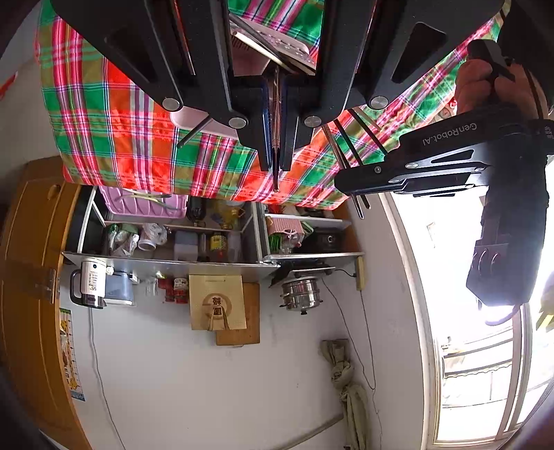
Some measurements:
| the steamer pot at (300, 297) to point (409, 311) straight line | 0.70 meters. |
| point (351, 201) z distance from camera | 1.59 meters. |
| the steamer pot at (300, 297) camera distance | 1.27 meters. |
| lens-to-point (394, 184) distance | 0.13 meters. |
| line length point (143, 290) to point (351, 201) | 1.64 meters. |
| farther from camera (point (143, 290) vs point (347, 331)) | Point (347, 331). |
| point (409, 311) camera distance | 1.02 meters. |
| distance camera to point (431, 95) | 0.30 meters. |
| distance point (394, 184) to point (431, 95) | 0.36 meters. |
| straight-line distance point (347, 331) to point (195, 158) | 1.59 meters. |
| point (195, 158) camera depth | 0.39 meters. |
